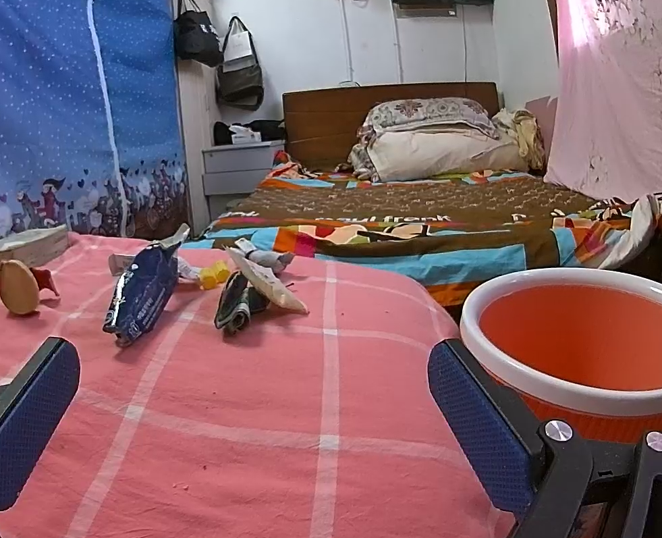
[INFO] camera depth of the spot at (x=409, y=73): 8.2 ft
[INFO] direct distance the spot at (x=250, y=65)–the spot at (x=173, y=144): 3.4 ft
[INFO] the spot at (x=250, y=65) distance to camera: 8.1 ft
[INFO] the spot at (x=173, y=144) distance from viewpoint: 5.9 ft
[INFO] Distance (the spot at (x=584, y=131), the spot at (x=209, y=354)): 5.7 ft
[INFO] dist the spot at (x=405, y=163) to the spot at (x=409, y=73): 3.0 ft
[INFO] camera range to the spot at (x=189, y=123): 6.9 ft
